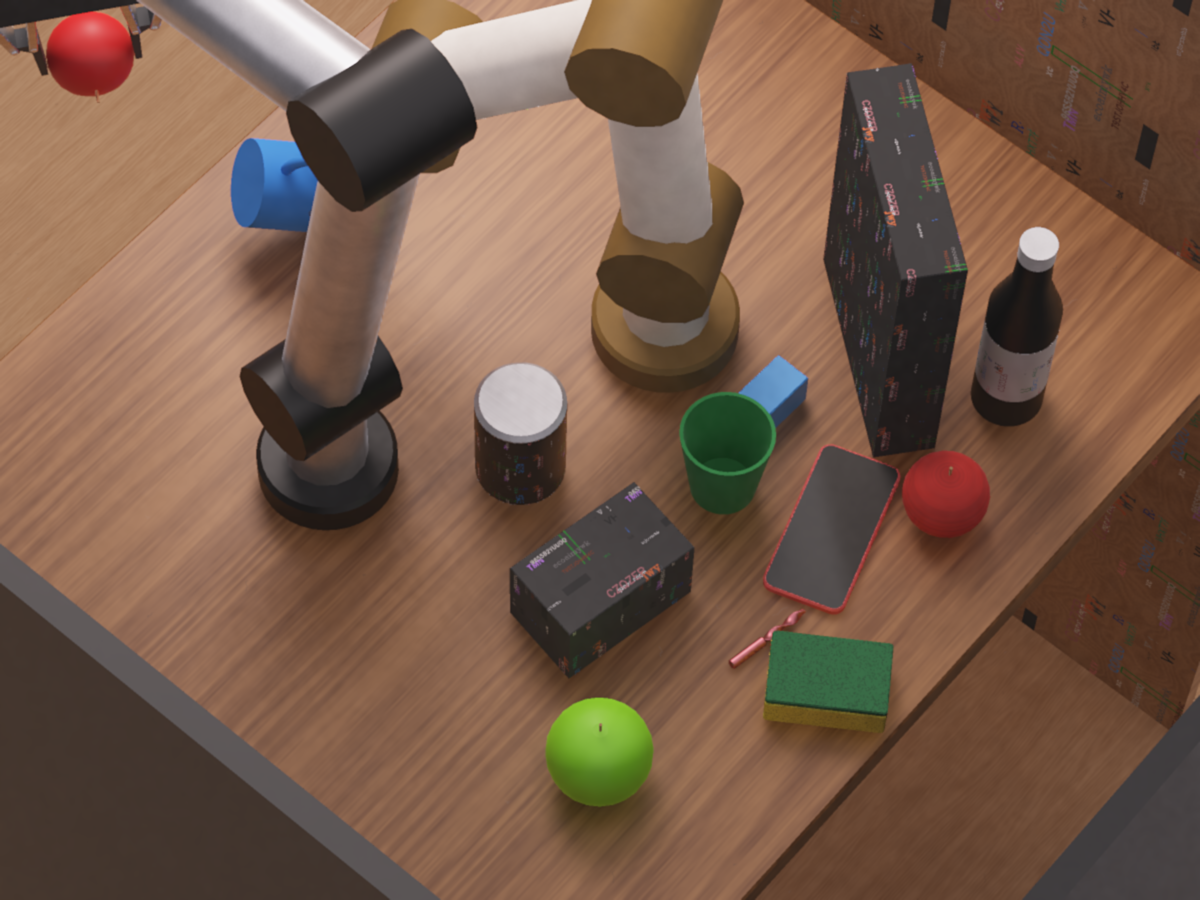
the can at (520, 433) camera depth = 3.09 m.
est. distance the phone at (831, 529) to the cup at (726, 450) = 0.11 m.
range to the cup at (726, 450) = 3.19 m.
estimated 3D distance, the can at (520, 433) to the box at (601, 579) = 0.13 m.
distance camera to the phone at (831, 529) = 3.17 m.
